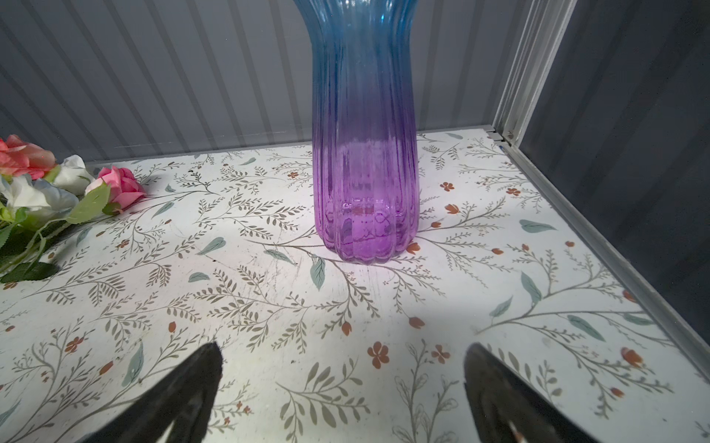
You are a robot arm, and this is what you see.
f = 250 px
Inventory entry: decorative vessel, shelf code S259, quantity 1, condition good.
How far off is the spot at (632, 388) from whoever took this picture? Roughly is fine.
16 cm

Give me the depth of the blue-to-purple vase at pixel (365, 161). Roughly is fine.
18 cm

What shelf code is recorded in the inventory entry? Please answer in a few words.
S259

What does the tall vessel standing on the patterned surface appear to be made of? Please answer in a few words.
Translucent tinted glass, apparently

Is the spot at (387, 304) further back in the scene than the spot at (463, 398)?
yes

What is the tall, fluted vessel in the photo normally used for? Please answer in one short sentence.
It is normally used for holding and displaying flowers.

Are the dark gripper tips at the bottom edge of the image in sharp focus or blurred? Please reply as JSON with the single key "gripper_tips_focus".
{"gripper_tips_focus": "blurred"}

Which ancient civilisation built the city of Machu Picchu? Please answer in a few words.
The Inca civilisation

